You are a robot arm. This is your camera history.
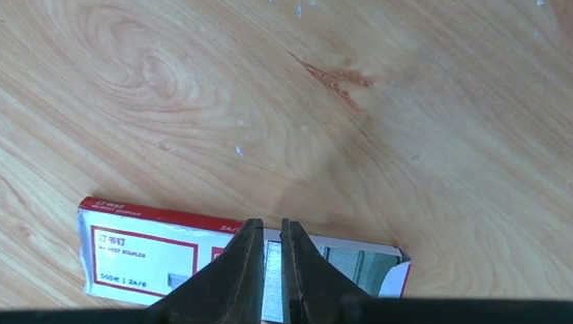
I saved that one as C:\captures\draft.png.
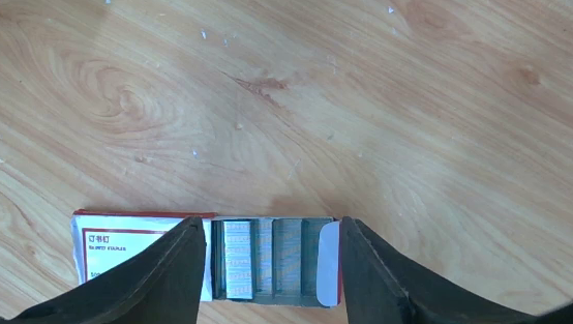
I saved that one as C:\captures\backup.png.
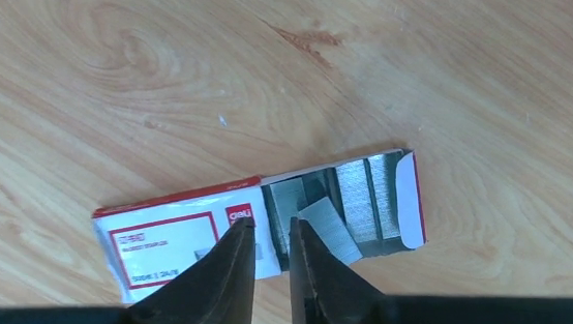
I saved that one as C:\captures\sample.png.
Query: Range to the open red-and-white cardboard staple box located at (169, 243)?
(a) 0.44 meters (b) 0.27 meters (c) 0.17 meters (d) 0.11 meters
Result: (c) 0.17 meters
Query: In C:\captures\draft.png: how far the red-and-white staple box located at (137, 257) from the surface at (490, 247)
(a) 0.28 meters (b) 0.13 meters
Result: (b) 0.13 meters
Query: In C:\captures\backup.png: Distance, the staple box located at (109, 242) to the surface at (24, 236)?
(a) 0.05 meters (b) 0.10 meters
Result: (a) 0.05 meters
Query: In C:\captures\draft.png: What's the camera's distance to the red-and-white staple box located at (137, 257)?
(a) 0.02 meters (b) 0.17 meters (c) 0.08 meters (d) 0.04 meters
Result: (b) 0.17 meters
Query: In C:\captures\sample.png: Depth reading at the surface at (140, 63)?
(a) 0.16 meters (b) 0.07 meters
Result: (a) 0.16 meters
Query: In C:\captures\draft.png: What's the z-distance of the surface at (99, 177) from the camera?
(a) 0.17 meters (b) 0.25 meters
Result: (a) 0.17 meters
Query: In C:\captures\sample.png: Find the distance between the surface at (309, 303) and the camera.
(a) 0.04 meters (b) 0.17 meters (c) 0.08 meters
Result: (c) 0.08 meters
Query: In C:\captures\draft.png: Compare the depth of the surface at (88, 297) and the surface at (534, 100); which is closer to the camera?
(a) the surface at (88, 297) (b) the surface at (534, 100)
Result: (b) the surface at (534, 100)
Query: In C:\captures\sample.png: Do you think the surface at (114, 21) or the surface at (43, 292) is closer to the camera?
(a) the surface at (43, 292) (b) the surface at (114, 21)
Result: (b) the surface at (114, 21)
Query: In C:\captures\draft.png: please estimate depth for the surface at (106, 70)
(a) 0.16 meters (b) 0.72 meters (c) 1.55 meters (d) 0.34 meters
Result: (a) 0.16 meters
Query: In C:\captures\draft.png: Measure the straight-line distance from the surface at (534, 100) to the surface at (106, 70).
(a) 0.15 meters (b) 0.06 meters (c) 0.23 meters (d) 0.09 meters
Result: (a) 0.15 meters
